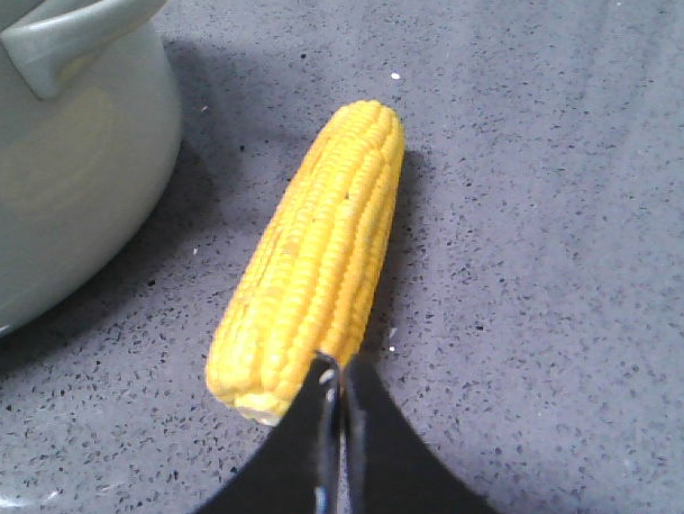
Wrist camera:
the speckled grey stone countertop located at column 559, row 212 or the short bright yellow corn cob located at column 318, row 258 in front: the short bright yellow corn cob
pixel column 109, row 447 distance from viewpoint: 20.8cm
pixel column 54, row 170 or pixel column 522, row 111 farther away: pixel column 522, row 111
